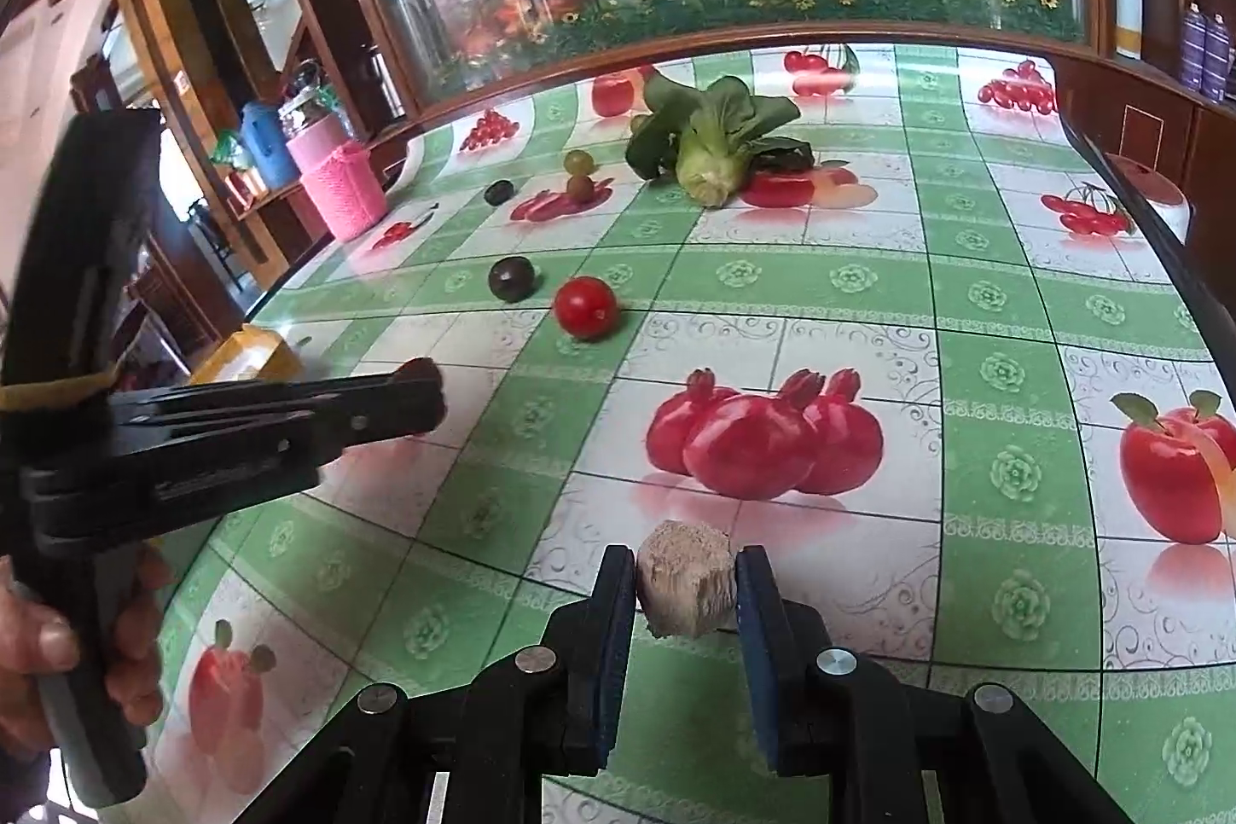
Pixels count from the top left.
I'd like to know the width of the red tomato at (x=585, y=304). [cm] Answer: roughly 3.0 centimeters
Which one's further back, the leafy vegetable at (x=708, y=135) or the red tomato at (x=585, y=304)? Answer: the leafy vegetable
Estimate depth: the red fruit at (x=675, y=420). [cm] Answer: roughly 20.4 centimeters
